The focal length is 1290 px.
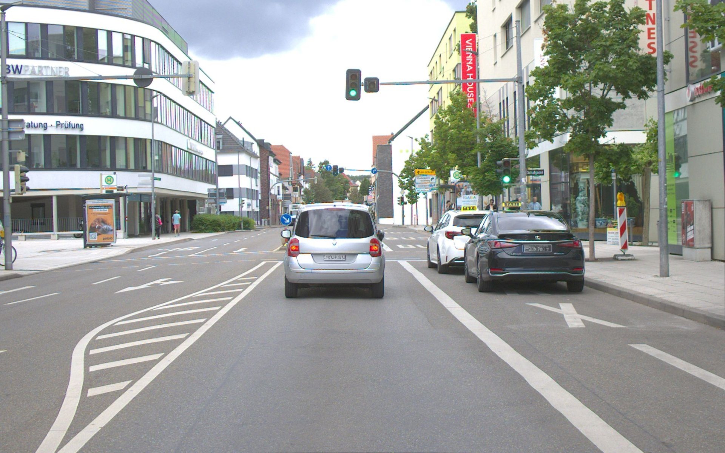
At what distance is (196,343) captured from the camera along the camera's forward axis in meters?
13.9

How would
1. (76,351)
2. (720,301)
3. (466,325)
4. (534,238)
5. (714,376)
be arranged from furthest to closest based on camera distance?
(534,238)
(720,301)
(466,325)
(76,351)
(714,376)

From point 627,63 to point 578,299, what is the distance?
1029 centimetres

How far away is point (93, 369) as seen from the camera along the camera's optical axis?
38.4ft

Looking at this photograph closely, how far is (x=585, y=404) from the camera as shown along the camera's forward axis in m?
9.82

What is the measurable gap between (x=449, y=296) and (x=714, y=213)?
33.0ft

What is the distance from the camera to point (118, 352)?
511 inches

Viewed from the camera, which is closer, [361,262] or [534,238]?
[361,262]

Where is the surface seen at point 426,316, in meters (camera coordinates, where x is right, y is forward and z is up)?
(0.90, 17.57, -1.28)

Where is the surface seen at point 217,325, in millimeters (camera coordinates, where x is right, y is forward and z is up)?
(-1748, 15842, -1267)

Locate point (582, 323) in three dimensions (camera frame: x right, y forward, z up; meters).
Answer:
(2.87, 16.73, -1.30)

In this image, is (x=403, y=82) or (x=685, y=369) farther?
(x=403, y=82)

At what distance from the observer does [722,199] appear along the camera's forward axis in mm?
29426

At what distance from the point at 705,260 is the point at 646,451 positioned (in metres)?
22.3

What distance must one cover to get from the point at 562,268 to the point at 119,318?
8.00 metres

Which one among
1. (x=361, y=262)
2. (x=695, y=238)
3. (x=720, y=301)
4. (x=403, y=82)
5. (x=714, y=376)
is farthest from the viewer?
(x=403, y=82)

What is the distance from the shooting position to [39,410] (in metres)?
9.38

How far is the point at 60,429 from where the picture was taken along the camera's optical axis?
335 inches

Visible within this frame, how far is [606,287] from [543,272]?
6.88 feet

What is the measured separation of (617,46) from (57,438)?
79.9 ft

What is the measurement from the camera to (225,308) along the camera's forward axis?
60.6ft

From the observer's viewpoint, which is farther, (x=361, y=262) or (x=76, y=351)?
(x=361, y=262)

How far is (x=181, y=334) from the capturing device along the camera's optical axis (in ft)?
48.3
